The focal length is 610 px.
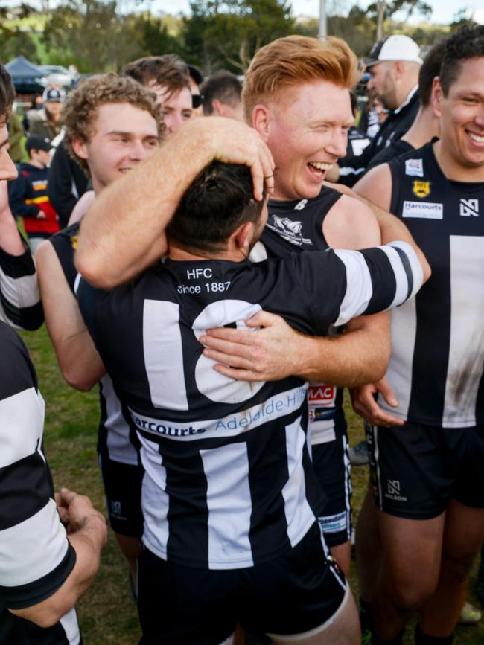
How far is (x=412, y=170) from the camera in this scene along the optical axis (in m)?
2.65

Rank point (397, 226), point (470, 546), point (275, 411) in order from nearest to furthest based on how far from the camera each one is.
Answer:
point (275, 411) → point (397, 226) → point (470, 546)

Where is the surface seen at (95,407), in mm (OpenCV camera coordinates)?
(-1385, 804, 5789)

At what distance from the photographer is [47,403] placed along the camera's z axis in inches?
233

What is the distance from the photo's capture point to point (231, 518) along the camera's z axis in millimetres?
1775

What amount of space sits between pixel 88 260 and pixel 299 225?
84cm

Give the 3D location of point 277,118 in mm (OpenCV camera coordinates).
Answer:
(131, -756, 2266)

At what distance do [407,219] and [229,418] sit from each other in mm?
1332

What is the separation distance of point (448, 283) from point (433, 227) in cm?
24

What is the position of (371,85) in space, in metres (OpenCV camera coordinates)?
(1.32, -2.41, 6.21)

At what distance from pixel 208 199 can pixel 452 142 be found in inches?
54.3

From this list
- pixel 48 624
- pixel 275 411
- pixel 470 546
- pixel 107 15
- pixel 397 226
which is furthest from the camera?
pixel 107 15

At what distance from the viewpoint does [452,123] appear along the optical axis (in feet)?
8.28

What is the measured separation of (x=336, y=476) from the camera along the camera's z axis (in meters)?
2.53

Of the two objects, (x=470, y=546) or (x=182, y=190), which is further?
(x=470, y=546)

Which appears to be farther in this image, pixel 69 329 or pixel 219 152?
pixel 69 329

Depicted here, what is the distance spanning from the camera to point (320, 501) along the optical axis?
2.00 metres

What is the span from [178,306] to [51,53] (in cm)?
6613

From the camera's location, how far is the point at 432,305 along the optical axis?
8.45ft

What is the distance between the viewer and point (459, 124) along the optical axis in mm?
2500

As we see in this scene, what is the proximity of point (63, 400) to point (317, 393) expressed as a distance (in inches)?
160

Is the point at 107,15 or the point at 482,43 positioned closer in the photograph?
the point at 482,43

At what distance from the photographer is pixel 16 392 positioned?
4.49 feet
